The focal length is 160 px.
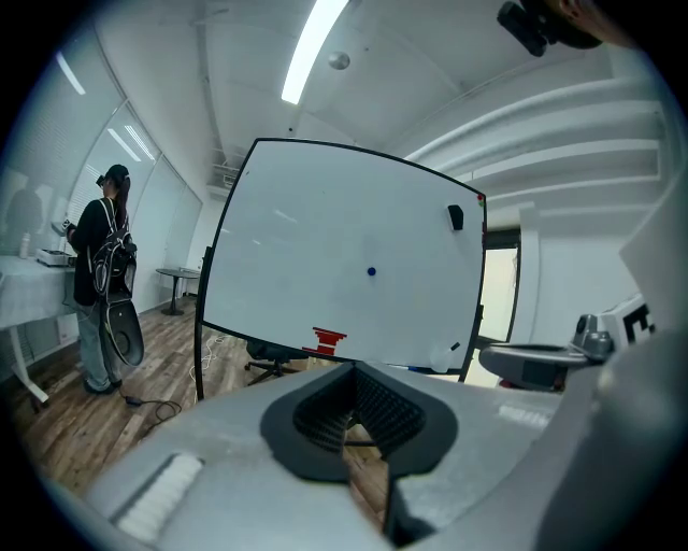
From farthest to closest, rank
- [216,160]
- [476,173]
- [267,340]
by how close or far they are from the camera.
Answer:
[216,160]
[476,173]
[267,340]

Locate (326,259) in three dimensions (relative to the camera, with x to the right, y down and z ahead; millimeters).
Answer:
(-80, -68, 586)

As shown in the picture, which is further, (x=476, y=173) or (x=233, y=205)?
(x=476, y=173)

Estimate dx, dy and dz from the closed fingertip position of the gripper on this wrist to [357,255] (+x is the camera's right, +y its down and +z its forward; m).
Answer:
(0.027, -0.138, 0.483)

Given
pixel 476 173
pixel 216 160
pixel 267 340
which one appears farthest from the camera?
pixel 216 160

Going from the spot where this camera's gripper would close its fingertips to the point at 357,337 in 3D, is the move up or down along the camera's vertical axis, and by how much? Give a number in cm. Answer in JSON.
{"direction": "down", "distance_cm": 16.5}

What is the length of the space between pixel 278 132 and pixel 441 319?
10.765ft

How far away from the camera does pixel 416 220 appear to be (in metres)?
0.613

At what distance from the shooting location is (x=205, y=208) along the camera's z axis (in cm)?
294.8

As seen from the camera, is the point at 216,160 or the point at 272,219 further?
the point at 216,160

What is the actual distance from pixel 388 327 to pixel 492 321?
1.222 meters

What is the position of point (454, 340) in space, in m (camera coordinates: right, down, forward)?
(0.460, 0.270, 0.607)

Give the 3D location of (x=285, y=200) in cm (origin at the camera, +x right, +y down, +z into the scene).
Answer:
(-24.9, -31.0, 58.5)

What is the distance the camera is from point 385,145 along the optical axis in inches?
76.18

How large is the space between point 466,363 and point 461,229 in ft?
2.002

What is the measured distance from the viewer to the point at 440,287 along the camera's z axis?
60.9cm

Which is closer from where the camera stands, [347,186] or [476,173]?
[347,186]

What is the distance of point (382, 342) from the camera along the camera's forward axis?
0.587 metres

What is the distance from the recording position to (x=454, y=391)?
60mm

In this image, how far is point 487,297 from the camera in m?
1.165

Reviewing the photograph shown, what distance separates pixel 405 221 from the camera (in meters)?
0.610

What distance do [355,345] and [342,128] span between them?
2.617 m

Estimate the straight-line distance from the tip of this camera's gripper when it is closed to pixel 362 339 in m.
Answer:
0.506

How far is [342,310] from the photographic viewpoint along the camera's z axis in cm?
58.2

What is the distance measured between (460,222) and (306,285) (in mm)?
686

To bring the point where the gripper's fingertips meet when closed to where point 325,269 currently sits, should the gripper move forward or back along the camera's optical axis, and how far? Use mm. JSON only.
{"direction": "forward", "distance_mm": 474}

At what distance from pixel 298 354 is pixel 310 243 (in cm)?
42.0
